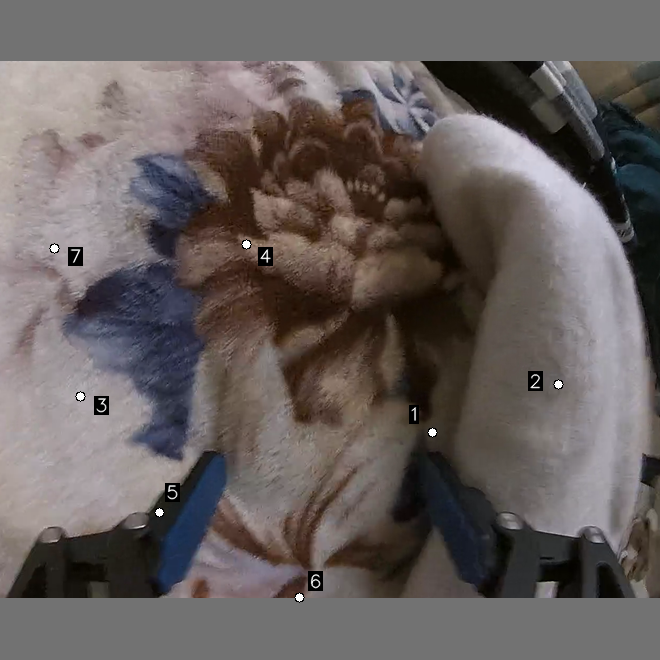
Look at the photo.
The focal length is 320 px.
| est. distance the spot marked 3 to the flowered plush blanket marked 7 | 6.7 cm |
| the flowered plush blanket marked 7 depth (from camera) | 9.9 cm |
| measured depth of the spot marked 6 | 10.0 cm |
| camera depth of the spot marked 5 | 6.8 cm |
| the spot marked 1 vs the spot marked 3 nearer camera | the spot marked 3 |
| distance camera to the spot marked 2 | 7.8 cm |
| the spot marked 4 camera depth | 12.9 cm |
